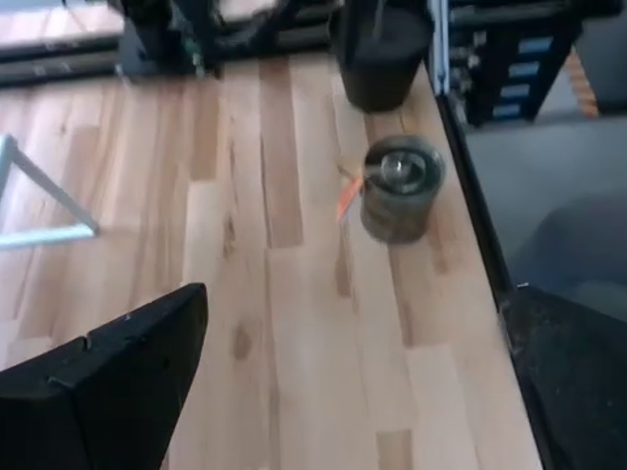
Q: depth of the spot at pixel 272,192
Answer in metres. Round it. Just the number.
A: 0.50
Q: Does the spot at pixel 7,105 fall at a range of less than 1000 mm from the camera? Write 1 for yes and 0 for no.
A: 1
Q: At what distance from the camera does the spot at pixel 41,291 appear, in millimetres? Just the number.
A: 461
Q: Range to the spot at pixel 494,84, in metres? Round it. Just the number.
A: 0.68
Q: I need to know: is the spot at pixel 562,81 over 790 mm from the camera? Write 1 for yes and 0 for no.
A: 1
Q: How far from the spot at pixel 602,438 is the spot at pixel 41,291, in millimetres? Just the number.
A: 521
